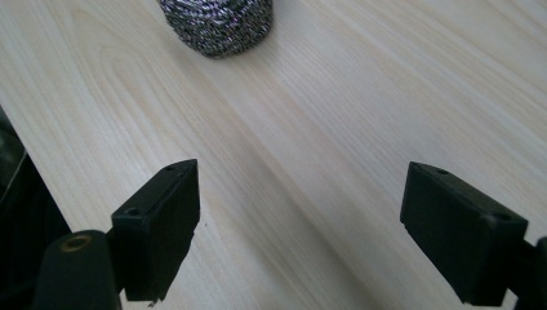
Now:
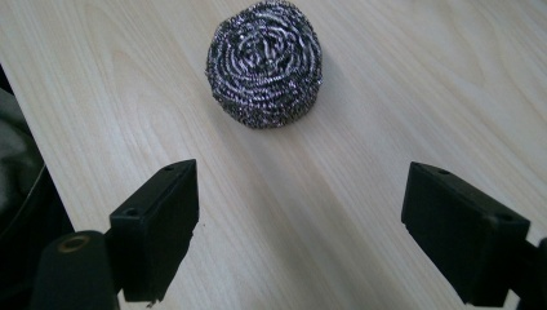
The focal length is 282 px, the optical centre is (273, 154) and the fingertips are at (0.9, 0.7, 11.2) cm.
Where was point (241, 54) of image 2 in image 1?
out of view
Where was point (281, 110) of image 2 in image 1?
[233, 19]
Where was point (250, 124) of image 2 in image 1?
[208, 49]
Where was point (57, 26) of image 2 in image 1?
out of view
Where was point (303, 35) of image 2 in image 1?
out of view
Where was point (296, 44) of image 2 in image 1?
out of view
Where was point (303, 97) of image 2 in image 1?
[253, 3]
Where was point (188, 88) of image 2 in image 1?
[149, 33]
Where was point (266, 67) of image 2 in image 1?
out of view
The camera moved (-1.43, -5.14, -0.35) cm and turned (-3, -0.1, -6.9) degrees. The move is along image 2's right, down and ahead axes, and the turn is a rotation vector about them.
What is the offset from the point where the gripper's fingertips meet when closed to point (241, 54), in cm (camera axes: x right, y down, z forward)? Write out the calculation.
Same point in image 1: out of view, so can't triangulate
Depth: about 12.9 cm
Right of the camera = (x - centre x) * depth / focal length = (241 - 273) * 12.9 / 282 = -1.5 cm
Down from the camera = (y - centre y) * depth / focal length = (54 - 154) * 12.9 / 282 = -4.6 cm
From the fingertips = (right, down, depth) - fingertips = (-1.5, -4.6, 12.9) - (0.9, 0.7, 11.2) = (-2.4, -5.3, 1.7) cm
If I closed now, would that point be between the fingertips? no
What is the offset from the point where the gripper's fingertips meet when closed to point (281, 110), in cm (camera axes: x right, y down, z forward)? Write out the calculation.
Same point in image 1: (233, 19)
Lens distortion: small
Corrected for the turn = (233, 19) rotated by (3, 0.1, 6.9) degrees = (250, -4)
Parallax in y = -4 - 110 = -114 px
Pixels from centre = -4 - 154 = -158 px
Depth = (focal length * move down - pixels from centre * move ahead) / parallax = (282 * (-5.14) - (-158) * (-0.35)) / (-114) = (-1449.48 - 55.3) / (-114) = -1504.78 / (-114) = 13.2 cm
Right of the camera = (x - centre x) * depth / focal length = (281 - 273) * 13.2 / 282 = 0.4 cm
Down from the camera = (y - centre y) * depth / focal length = (110 - 154) * 13.2 / 282 = -2.1 cm
From the fingertips = (right, down, depth) - fingertips = (0.4, -2.1, 13.2) - (0.9, 0.7, 11.2) = (-0.5, -2.8, 2.0) cm
If I closed now, would that point be between the fingertips? no
